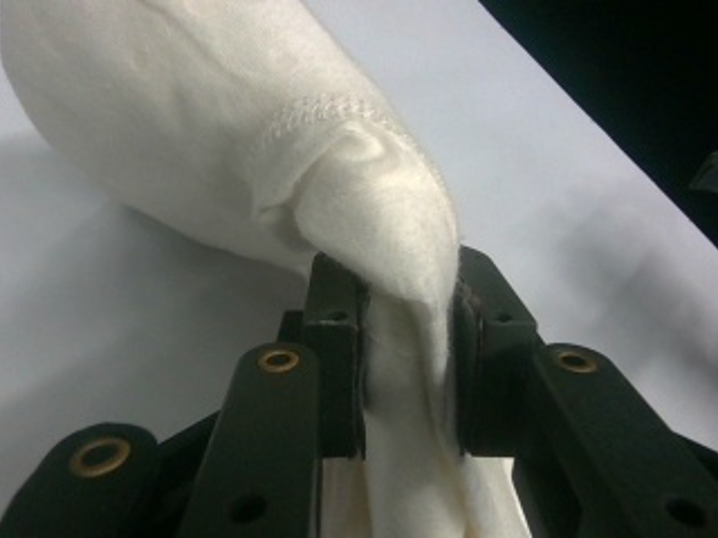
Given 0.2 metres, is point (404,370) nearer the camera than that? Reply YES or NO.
YES.
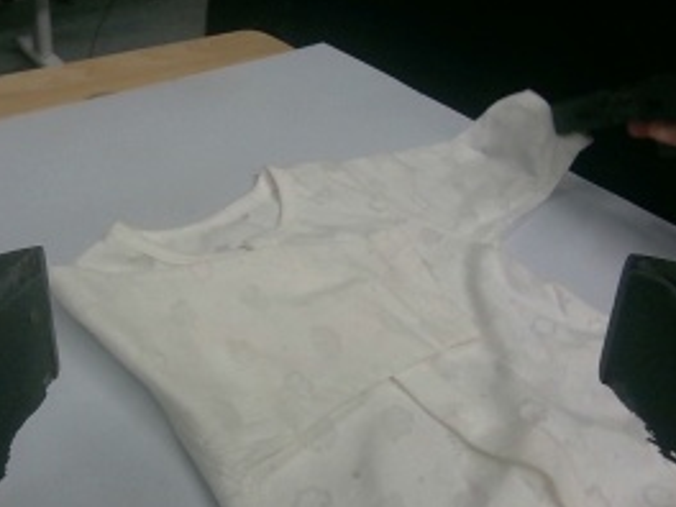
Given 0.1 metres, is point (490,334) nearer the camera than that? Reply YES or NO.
NO.
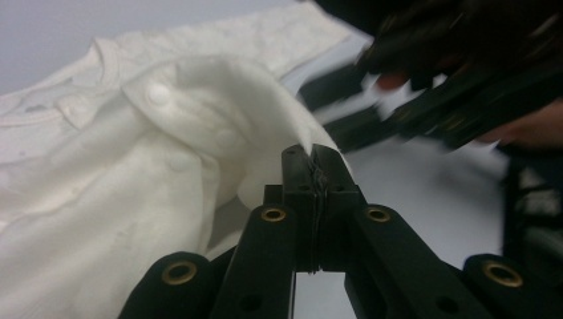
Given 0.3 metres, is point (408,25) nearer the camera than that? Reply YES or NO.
YES.
